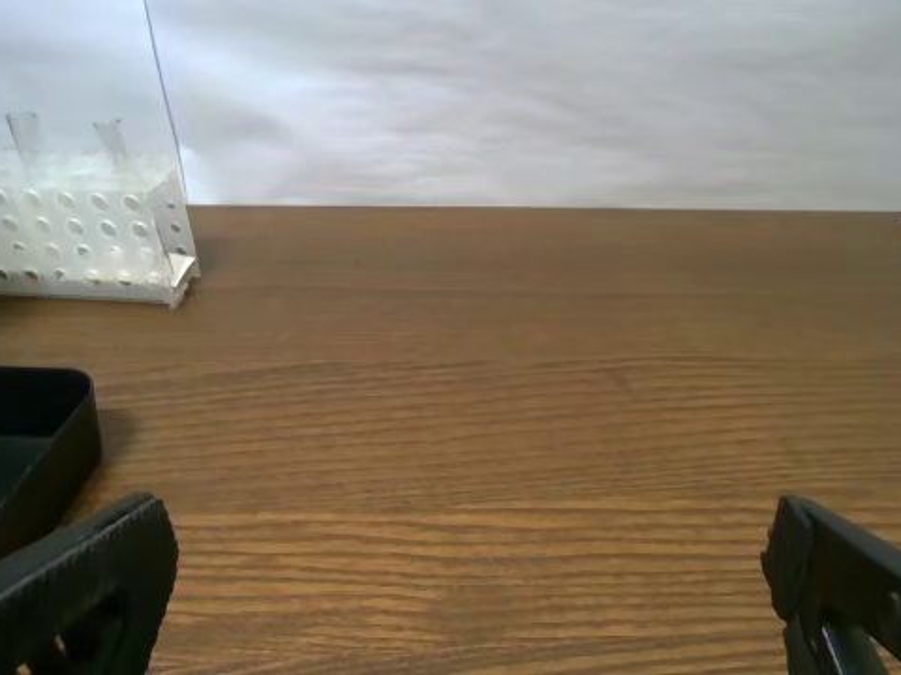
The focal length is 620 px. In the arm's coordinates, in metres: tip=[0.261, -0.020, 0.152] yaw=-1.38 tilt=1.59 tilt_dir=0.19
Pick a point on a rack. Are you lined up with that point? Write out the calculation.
Rack: at (49, 237)
Spot straight below the gripper: below the image
Error right in the image ≈ -0.305 m
Error up in the image ≈ 0.301 m
Image right, in the arm's axes = (cos(yaw), sin(yaw)) = (cos(-1.38), sin(-1.38)) = (0.190, -0.982)
Image up, in the arm's axes = (-sin(yaw), cos(yaw)) = (0.982, 0.190)
Move = error right · image right + error up · image up = -0.305 · (0.190, -0.982) + 0.301 · (0.982, 0.190) = (0.238, 0.357) m
New position = tip + move = (0.261, -0.020) + (0.238, 0.357) = (0.499, 0.337) m
Distance to move = √(0.238² + 0.357²) = 0.429 m
Lined up (within 0.02 m)? 0.429 ≥ 0.02, so no
